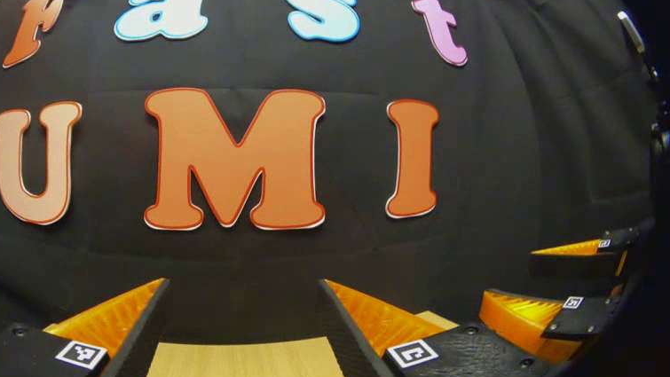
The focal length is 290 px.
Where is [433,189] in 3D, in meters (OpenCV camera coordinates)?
(0.248, 0.008, 0.672)

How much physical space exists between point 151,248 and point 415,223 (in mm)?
583

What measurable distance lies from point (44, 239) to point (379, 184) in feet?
2.47

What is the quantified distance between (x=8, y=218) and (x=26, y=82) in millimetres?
376

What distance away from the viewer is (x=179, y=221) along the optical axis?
0.46 metres

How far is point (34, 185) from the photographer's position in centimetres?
32.9

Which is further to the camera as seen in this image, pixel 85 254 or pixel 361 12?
pixel 361 12

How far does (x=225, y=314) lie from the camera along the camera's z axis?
1.731ft

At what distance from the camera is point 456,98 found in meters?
0.69

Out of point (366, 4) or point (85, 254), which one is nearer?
point (85, 254)

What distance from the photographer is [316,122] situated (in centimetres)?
53.0

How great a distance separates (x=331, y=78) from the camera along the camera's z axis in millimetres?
546

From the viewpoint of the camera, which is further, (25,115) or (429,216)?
(429,216)

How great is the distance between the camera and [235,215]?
0.49 meters

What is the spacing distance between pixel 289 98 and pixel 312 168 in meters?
0.16

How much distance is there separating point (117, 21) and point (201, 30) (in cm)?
20.6

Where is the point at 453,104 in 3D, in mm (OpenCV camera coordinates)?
(333, -234, 681)

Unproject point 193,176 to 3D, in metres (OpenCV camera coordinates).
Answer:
(-0.249, -0.022, 0.454)

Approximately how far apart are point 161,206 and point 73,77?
373mm

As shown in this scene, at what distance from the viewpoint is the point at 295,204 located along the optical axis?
1.759 ft

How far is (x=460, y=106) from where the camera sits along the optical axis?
0.69 meters
